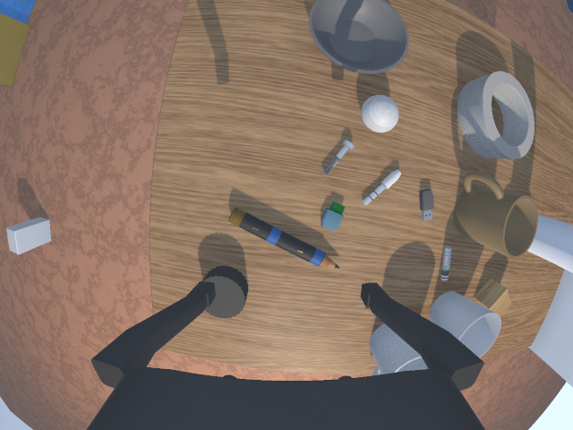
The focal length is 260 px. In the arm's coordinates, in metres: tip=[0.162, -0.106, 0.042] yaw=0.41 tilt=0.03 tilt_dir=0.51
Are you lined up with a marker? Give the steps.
Marker: at (280, 238)
Going straight down, the gripper lands at: (285, 245)
Error right in the image ≈ -0.006 m
Error up in the image ≈ 0.007 m
Image right, in the arm's axes = (cos(yaw), sin(yaw)) = (cos(0.41), sin(0.41)) = (0.917, 0.399)
Image up, in the arm's axes = (-sin(yaw), cos(yaw)) = (-0.399, 0.917)
Move = error right × image right + error up × image up = -0.006 × (0.917, 0.399) + 0.007 × (-0.399, 0.917) = (-0.008, 0.004) m
Goal = tip + move = (0.162, -0.106) + (-0.008, 0.004) = (0.154, -0.102) m
Length of the move = √((-0.008)² + 0.004²) = 0.009 m
Lined up (within 0.02 m)? 0.009 < 0.02, so yes
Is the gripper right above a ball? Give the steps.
Ball: at (380, 113)
Going straight down, the gripper lands at: (285, 245)
Error right in the image ≈ 0.086 m
Error up in the image ≈ 0.130 m
Image right, in the arm's axes = (cos(yaw), sin(yaw)) = (cos(0.41), sin(0.41)) = (0.917, 0.399)
Image up, in the arm's axes = (-sin(yaw), cos(yaw)) = (-0.399, 0.917)
Move = error right × image right + error up × image up = 0.086 × (0.917, 0.399) + 0.130 × (-0.399, 0.917) = (0.027, 0.154) m
Goal = tip + move = (0.162, -0.106) + (0.027, 0.154) = (0.189, 0.048) m
Length of the move = √(0.027² + 0.154²) = 0.156 m
Lined up (within 0.02 m)? 0.156 ≥ 0.02, so no
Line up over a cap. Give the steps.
Cap: at (226, 291)
Going straight down, the gripper lands at: (285, 245)
Error right in the image ≈ -0.062 m
Error up in the image ≈ -0.047 m
Image right, in the arm's axes = (cos(yaw), sin(yaw)) = (cos(0.41), sin(0.41)) = (0.917, 0.399)
Image up, in the arm's axes = (-sin(yaw), cos(yaw)) = (-0.399, 0.917)
Move = error right × image right + error up × image up = -0.062 × (0.917, 0.399) + (-0.047) × (-0.399, 0.917) = (-0.038, -0.068) m
Goal = tip + move = (0.162, -0.106) + (-0.038, -0.068) = (0.124, -0.174) m
Length of the move = √((-0.038)² + (-0.068)²) = 0.078 m
Lined up before the move (within 0.02 m)? 0.078 ≥ 0.02, so no
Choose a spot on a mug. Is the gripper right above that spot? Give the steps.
Mug: at (393, 353)
Going straight down, the gripper lands at: (285, 245)
Error right in the image ≈ 0.120 m
Error up in the image ≈ -0.122 m
Image right, in the arm's axes = (cos(yaw), sin(yaw)) = (cos(0.41), sin(0.41)) = (0.917, 0.399)
Image up, in the arm's axes = (-sin(yaw), cos(yaw)) = (-0.399, 0.917)
Move = error right × image right + error up × image up = 0.120 × (0.917, 0.399) + (-0.122) × (-0.399, 0.917) = (0.159, -0.064) m
Goal = tip + move = (0.162, -0.106) + (0.159, -0.064) = (0.321, -0.170) m
Length of the move = √(0.159² + (-0.064)²) = 0.171 m
Lined up (within 0.02 m)? 0.171 ≥ 0.02, so no
